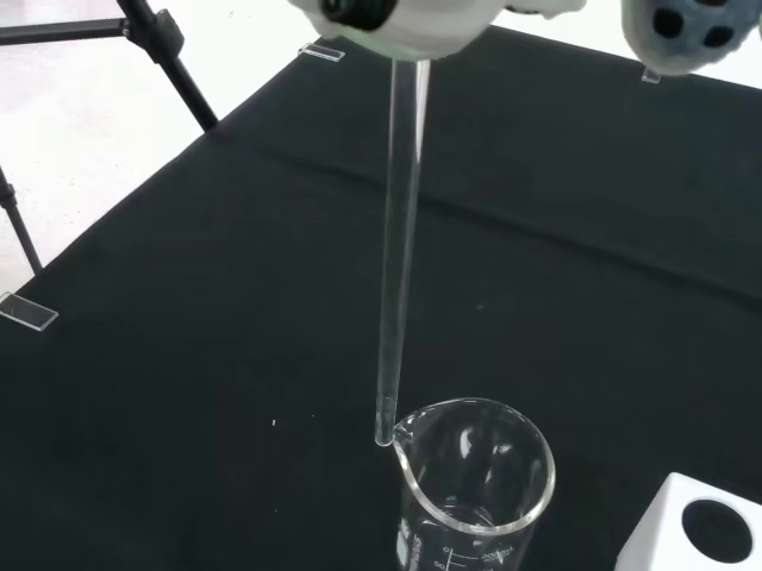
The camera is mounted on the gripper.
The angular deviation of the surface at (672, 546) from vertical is 87°.
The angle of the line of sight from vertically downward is 45°.
